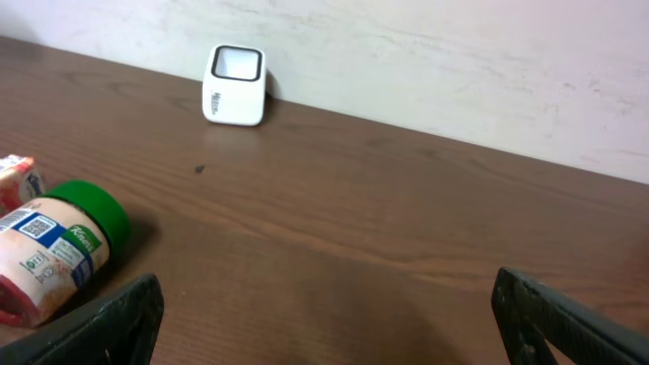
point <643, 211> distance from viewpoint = 47 centimetres
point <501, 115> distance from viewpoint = 54 centimetres
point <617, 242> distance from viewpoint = 40 centimetres
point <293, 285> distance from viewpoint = 28 centimetres
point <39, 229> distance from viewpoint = 20 centimetres
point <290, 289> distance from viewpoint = 27 centimetres
